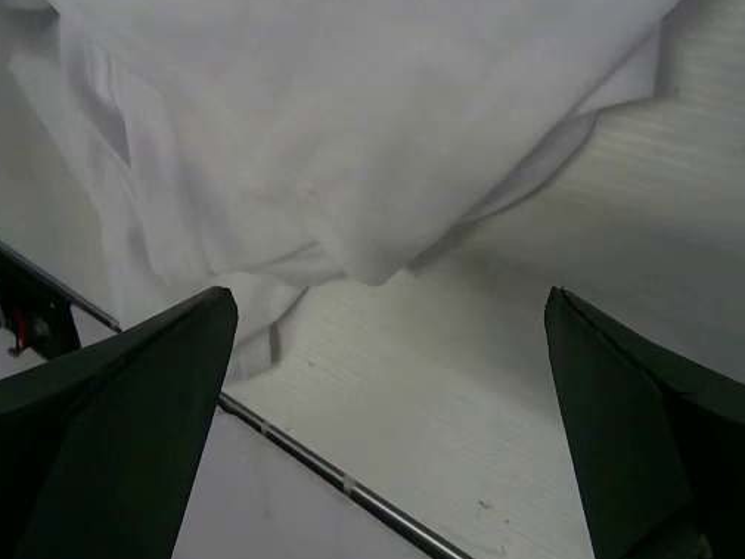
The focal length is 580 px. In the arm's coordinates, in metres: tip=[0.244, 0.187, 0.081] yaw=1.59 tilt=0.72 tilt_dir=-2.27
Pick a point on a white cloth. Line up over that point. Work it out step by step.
White cloth: at (323, 68)
Where the gripper would land: (505, 214)
Error right in the image ≈ -0.050 m
Error up in the image ≈ 0.049 m
Image right, in the arm's axes = (cos(yaw), sin(yaw)) = (cos(1.59), sin(1.59)) = (-0.019, 1.000)
Image up, in the arm's axes = (-sin(yaw), cos(yaw)) = (-1.000, -0.019)
Move = error right × image right + error up × image up = -0.050 × (-0.019, 1.000) + 0.049 × (-1.000, -0.019) = (-0.048, -0.051) m
Goal = tip + move = (0.244, 0.187) + (-0.048, -0.051) = (0.196, 0.136) m
Length of the move = √((-0.048)² + (-0.051)²) = 0.070 m
Already lined up (within 0.02 m)? 0.070 ≥ 0.02, so no
